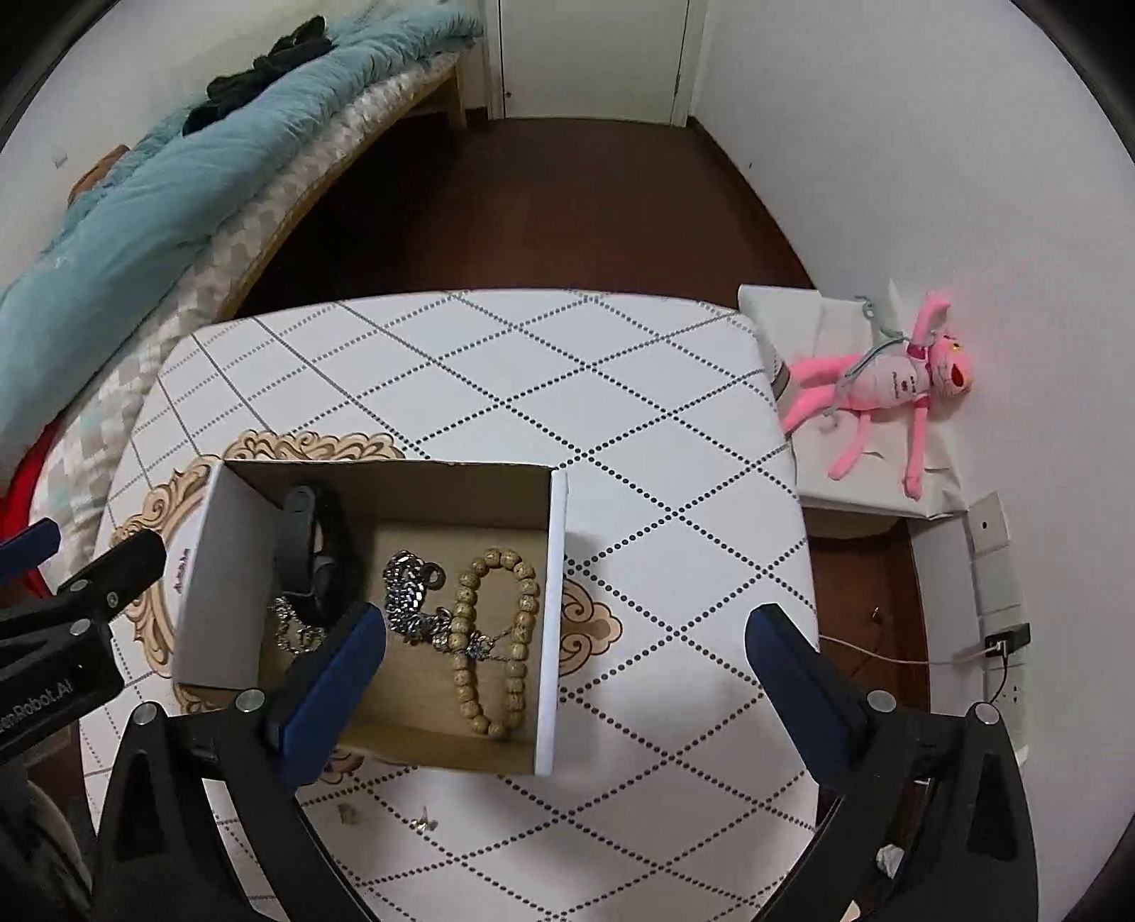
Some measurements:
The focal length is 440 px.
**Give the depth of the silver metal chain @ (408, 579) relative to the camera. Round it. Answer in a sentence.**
It's roughly 21cm from the lens.

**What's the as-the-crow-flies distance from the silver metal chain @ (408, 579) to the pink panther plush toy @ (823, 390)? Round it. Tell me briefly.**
Looks like 60cm.

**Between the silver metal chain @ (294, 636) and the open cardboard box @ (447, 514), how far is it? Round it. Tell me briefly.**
About 12cm, straight-line.

